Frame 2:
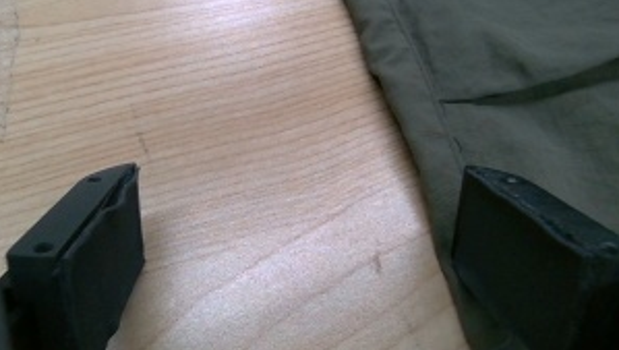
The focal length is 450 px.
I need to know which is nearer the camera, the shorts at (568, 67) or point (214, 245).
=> point (214, 245)
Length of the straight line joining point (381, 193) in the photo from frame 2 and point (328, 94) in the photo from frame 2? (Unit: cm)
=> roughly 3.4 centimeters
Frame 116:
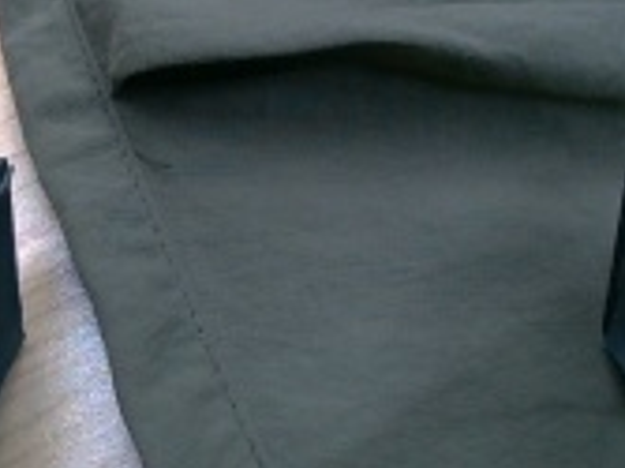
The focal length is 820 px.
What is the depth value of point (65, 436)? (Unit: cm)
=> roughly 10.0 centimeters
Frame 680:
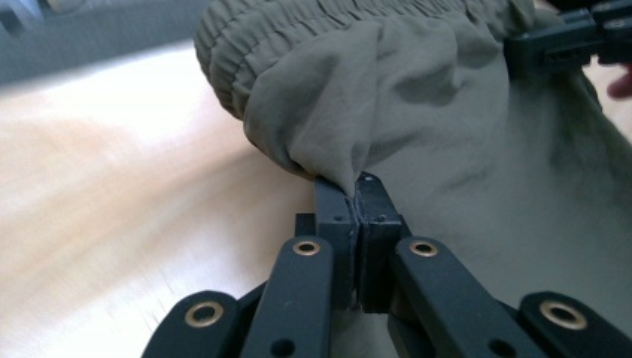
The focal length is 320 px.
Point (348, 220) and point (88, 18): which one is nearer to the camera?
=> point (348, 220)
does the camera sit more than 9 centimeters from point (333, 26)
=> yes
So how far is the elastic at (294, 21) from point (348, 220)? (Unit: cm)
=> roughly 7.9 centimeters
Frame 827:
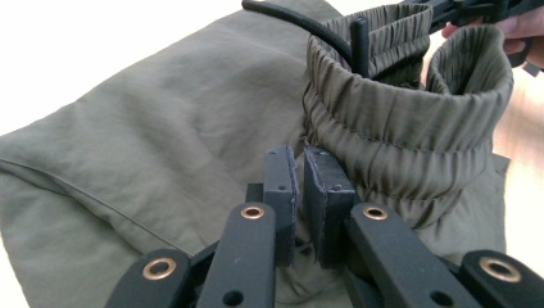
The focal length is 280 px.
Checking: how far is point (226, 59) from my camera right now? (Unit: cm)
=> roughly 19.2 centimeters
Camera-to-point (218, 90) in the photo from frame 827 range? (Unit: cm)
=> roughly 17.9 centimeters
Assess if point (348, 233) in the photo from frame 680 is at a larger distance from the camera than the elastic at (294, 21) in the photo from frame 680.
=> no
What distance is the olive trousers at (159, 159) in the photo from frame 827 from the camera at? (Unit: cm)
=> roughly 14.4 centimeters
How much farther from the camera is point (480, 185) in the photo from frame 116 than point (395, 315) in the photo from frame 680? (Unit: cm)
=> 3.0 centimeters
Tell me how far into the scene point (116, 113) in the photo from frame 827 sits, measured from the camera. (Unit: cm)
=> roughly 15.3 centimeters
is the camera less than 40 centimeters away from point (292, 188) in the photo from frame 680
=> yes
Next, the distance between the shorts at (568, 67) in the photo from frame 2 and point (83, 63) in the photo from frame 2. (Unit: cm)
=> roughly 14.3 centimeters
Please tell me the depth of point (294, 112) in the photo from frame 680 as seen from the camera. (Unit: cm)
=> roughly 10.8 centimeters
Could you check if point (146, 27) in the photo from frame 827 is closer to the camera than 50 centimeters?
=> yes
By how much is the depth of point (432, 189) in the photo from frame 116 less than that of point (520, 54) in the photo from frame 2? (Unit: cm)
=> 3.8 centimeters
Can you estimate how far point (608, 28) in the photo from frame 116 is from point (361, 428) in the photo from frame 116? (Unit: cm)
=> roughly 6.5 centimeters
